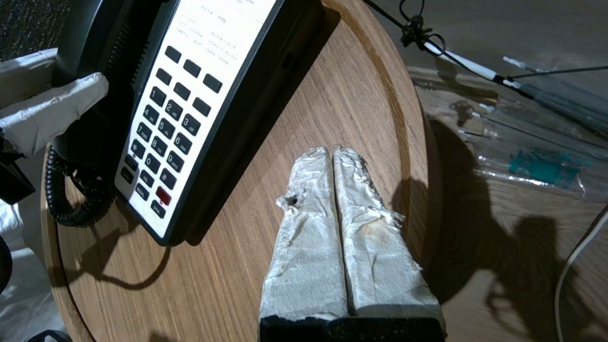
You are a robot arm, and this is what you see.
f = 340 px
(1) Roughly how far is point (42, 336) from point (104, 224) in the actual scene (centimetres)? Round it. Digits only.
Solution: 39
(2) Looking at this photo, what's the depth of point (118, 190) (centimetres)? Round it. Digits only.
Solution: 28
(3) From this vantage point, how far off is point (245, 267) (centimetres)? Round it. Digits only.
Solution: 26
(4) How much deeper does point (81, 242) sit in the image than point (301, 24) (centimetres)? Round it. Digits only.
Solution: 12
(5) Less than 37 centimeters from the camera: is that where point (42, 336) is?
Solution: no
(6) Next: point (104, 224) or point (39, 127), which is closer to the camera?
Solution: point (39, 127)
